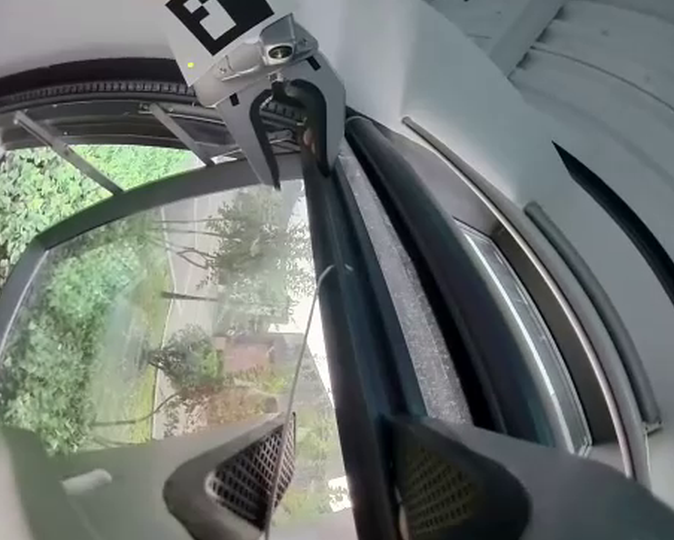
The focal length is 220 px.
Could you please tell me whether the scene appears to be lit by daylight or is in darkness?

The scene appears to be lit by daylight, with a bright view through the glass.

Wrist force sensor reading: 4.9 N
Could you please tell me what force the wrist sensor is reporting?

The wrist sensor is reporting a force of 4.9 N.

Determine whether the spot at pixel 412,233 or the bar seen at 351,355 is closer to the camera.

The bar seen at 351,355, by the look of it.

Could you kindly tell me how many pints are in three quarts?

There are six pints in three quarts.

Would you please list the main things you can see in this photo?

I can see a gripper with a black-and-white marker, a window with dark frames, a thin cord, metal bars, and trees and greenery outside.

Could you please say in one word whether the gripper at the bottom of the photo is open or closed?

Open

